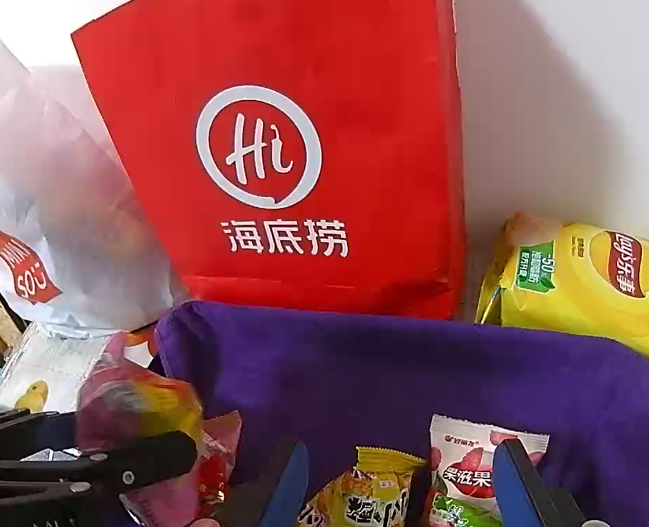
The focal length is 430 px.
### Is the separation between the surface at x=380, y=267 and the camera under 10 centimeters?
No

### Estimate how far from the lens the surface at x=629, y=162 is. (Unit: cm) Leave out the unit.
27.0

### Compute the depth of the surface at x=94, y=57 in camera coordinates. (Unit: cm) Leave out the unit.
22.8

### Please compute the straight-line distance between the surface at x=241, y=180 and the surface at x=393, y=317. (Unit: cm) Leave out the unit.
13.4

